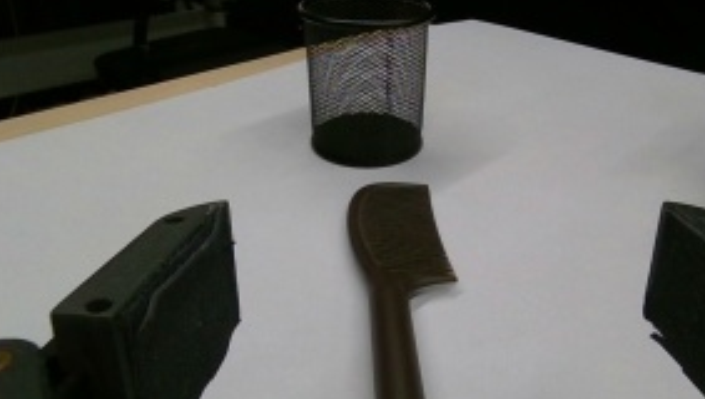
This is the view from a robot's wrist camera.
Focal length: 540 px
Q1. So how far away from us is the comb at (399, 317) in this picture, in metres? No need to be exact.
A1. 0.23 m

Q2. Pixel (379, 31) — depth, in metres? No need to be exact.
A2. 0.33 m

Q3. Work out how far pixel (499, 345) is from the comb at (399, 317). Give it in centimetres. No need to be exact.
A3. 5 cm

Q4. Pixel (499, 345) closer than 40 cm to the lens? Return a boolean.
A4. True

